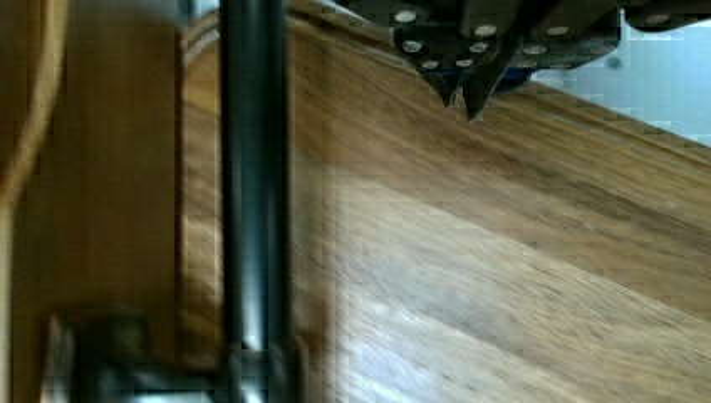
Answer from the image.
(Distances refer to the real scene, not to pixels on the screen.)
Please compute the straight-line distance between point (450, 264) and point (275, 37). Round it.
Around 4 in
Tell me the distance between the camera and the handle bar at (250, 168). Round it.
Around 6 in
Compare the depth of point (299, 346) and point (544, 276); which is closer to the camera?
Point (299, 346)
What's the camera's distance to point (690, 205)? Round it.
Around 8 in
